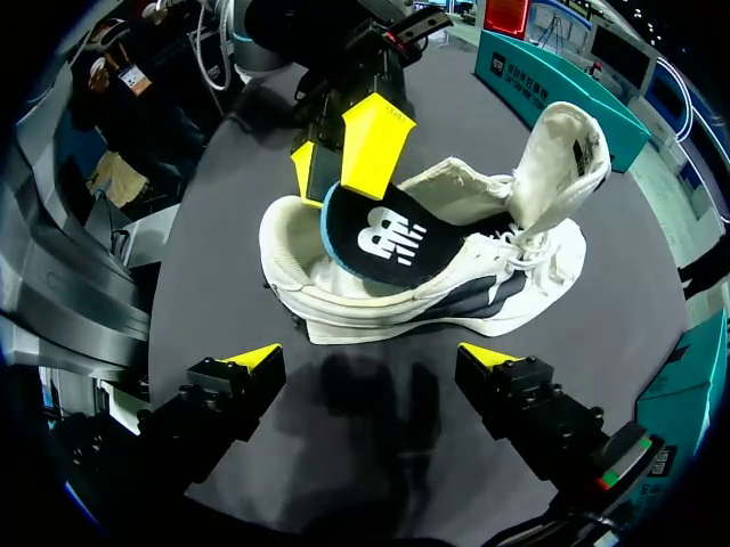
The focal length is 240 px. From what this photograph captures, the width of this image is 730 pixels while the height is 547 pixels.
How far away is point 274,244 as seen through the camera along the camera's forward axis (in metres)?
0.110

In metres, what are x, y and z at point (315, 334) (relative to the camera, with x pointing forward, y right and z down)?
(0.185, -0.044, 0.058)

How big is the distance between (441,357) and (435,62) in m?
0.718

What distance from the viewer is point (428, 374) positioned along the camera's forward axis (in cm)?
18.1

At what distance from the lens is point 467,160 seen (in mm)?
287

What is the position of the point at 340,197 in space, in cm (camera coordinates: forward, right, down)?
(11.7, -1.5, -3.2)

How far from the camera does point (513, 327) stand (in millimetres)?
183

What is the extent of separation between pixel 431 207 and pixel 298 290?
0.334ft

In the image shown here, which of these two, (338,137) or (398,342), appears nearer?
(338,137)

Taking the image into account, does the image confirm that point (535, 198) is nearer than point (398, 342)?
Yes

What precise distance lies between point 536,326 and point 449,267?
15.8 cm

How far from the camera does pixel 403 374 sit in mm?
182

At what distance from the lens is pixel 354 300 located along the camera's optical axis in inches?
5.07

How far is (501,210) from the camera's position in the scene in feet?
0.490

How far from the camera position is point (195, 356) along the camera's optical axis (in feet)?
0.624

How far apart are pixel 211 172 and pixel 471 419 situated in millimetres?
465

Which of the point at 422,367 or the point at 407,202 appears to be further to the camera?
the point at 422,367
